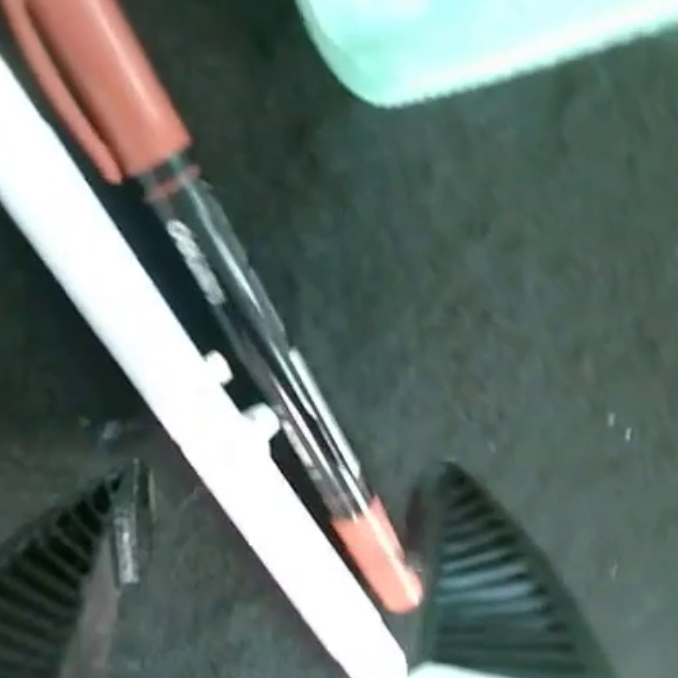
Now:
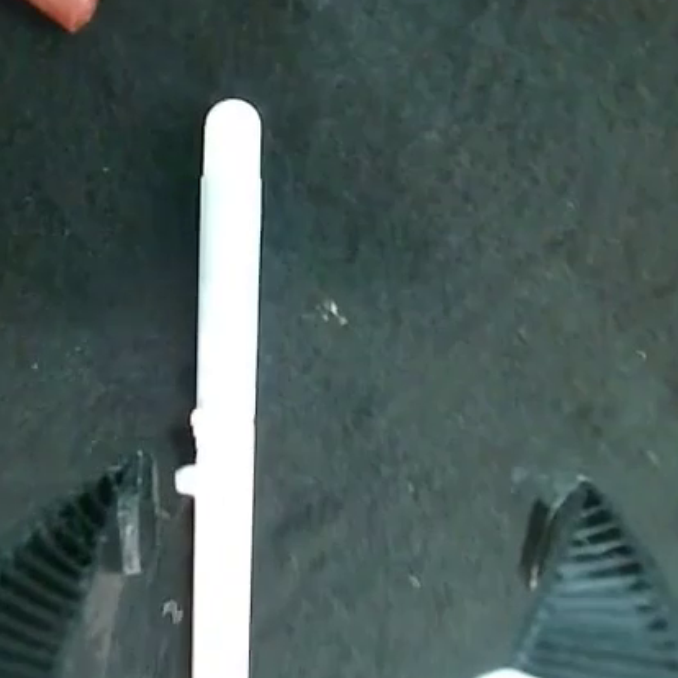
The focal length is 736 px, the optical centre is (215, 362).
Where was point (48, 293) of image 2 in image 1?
out of view
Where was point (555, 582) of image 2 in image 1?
on the gripper
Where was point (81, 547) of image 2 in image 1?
on the gripper
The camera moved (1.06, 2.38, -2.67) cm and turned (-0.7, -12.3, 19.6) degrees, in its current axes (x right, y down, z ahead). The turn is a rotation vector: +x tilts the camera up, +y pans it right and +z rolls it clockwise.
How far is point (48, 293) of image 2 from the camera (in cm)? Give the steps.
In image 1: out of view, so can't triangulate
Depth by eye ≈ 15.8 cm
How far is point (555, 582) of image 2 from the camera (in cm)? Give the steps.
In image 1: it moves with the camera, so can't triangulate
Depth by eye ≈ 9.7 cm
